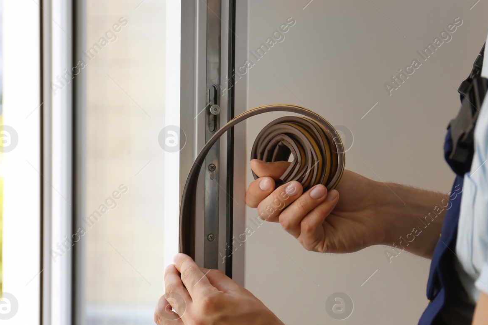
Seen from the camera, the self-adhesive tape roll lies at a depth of 52.7 centimeters.
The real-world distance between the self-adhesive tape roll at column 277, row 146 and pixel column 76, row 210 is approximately 34.9 centimeters.
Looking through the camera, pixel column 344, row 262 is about 63.6 centimeters away.
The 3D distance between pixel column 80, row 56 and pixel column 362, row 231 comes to 47.0 centimeters.
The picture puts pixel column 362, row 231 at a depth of 60.4 centimeters.
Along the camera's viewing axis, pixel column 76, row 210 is 70.8 centimeters out.
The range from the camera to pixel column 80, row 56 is 68.6 centimeters.
